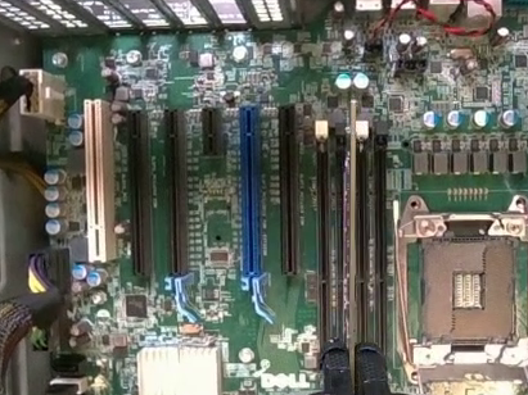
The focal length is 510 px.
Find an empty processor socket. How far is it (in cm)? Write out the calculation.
Position in the image: (469, 286)
Endpoints: (469, 240), (469, 344)
Size in pixels = 344 - 240 = 104 px
True size ≈ 5.7 cm
Depth = focal length · true size / size in pixels = 510 · 5.7 / 104 = 28.0 cm
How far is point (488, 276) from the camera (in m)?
0.272
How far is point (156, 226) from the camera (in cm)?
27.9
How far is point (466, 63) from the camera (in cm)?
26.0
